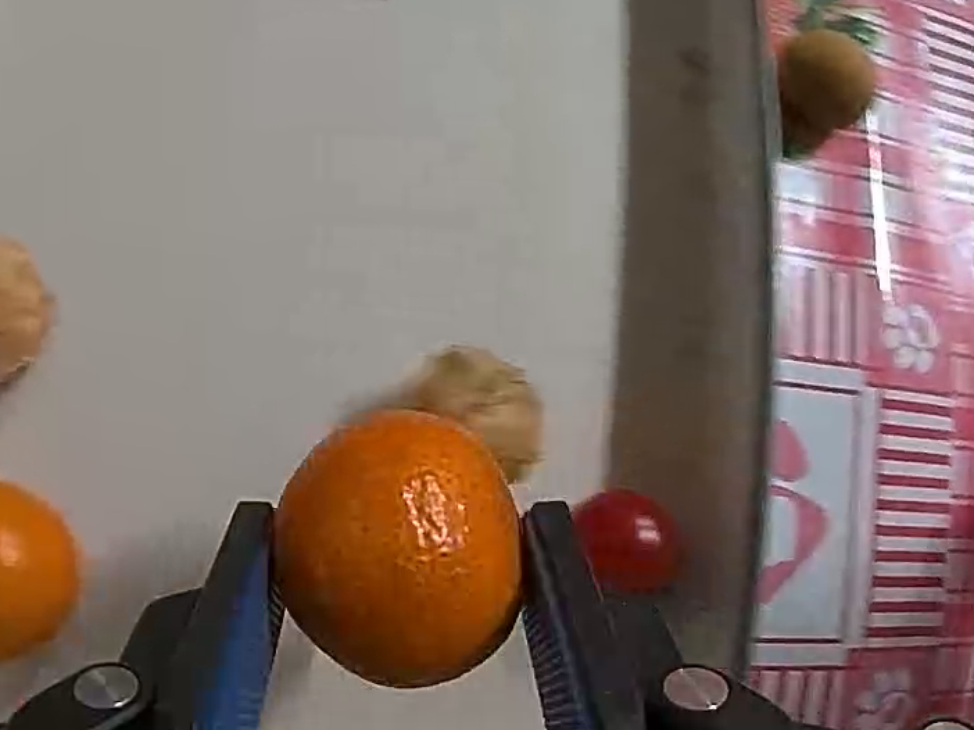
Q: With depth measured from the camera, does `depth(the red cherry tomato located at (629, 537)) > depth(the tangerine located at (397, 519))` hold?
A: Yes.
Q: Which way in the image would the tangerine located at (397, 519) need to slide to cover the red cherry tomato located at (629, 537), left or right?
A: Right.
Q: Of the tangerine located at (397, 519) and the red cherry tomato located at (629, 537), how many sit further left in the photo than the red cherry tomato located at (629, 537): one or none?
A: One.
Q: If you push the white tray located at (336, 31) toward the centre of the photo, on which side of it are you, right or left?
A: Left.
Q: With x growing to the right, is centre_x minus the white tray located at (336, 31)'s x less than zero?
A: No.
